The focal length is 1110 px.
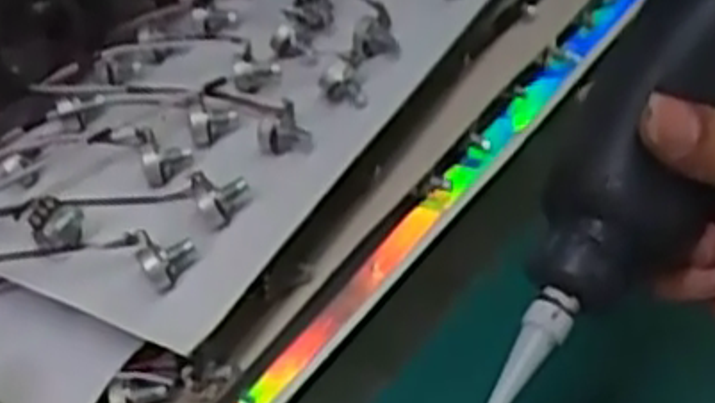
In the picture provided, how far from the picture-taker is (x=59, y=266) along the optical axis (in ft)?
1.318

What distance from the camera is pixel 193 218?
16.18 inches

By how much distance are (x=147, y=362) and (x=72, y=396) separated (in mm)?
30

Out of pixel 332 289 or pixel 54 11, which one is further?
pixel 54 11

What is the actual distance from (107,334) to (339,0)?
0.182m

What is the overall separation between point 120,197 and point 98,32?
0.111 meters

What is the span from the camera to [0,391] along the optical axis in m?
0.420

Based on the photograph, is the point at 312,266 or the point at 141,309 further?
the point at 312,266

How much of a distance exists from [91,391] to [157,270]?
0.171ft

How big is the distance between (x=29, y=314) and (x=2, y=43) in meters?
0.148

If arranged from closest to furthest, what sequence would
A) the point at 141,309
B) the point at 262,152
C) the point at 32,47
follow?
the point at 141,309 → the point at 262,152 → the point at 32,47

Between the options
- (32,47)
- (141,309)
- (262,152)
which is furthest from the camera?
(32,47)

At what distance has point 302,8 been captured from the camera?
1.607 ft

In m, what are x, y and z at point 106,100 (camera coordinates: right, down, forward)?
(-0.103, -0.041, 0.460)

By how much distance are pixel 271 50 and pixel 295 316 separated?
4.55 inches

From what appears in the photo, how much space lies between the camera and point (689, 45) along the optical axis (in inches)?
13.06

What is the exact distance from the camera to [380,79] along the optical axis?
474 millimetres

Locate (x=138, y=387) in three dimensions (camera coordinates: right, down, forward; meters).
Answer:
(-0.079, 0.067, 0.404)

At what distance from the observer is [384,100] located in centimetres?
46.8

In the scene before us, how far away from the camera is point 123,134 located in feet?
1.453

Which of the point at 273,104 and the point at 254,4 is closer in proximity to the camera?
the point at 273,104

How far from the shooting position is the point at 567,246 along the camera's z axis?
0.313 meters

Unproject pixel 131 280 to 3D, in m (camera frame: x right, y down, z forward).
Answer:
(-0.080, 0.028, 0.398)
